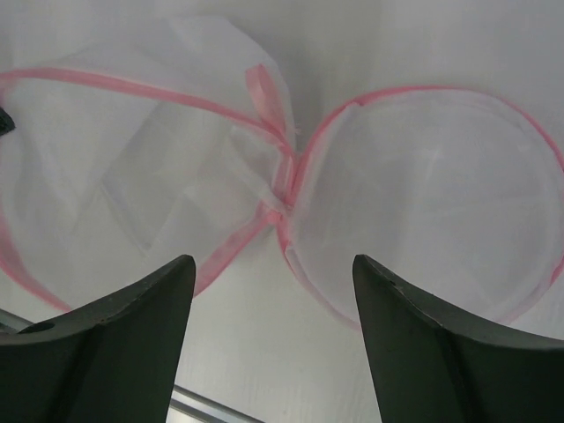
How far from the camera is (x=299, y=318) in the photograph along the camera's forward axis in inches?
10.23

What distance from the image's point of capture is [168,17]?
0.253 meters

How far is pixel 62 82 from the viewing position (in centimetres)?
29.7

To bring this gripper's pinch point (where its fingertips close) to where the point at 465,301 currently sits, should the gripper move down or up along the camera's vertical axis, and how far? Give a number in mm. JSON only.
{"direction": "down", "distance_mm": 35}

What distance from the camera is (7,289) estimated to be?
1.213 feet

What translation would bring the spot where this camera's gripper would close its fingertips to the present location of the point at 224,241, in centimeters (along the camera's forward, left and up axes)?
(12.0, 4.1, -0.1)

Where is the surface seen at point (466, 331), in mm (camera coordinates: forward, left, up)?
(73, -39, -25)

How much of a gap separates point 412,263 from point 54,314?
352 mm

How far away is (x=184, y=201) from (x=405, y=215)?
0.546ft

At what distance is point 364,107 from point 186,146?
0.135m

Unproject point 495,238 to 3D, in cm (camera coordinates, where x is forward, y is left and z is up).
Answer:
(20.6, -12.9, -1.4)

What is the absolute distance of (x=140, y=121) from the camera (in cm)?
27.7

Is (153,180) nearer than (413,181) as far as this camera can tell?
No

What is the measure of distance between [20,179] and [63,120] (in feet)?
0.278

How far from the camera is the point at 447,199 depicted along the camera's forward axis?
0.211m

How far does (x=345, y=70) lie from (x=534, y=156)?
121 millimetres

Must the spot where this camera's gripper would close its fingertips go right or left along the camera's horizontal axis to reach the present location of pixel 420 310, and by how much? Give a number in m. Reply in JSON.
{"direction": "right", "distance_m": 0.040}

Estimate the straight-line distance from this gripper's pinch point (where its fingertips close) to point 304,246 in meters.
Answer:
0.101

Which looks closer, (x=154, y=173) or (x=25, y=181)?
(x=154, y=173)

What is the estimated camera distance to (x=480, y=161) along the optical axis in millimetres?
202

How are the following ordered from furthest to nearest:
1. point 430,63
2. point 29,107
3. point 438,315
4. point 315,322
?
1. point 29,107
2. point 315,322
3. point 430,63
4. point 438,315

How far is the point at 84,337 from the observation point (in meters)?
0.065

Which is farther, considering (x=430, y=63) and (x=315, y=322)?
(x=315, y=322)

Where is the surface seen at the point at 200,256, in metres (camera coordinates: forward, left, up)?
(0.278, 0.066, -0.033)

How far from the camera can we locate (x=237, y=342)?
0.282 m

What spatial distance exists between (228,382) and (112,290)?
13.6cm

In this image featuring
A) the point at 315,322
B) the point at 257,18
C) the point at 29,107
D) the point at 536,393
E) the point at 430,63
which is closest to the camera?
the point at 536,393
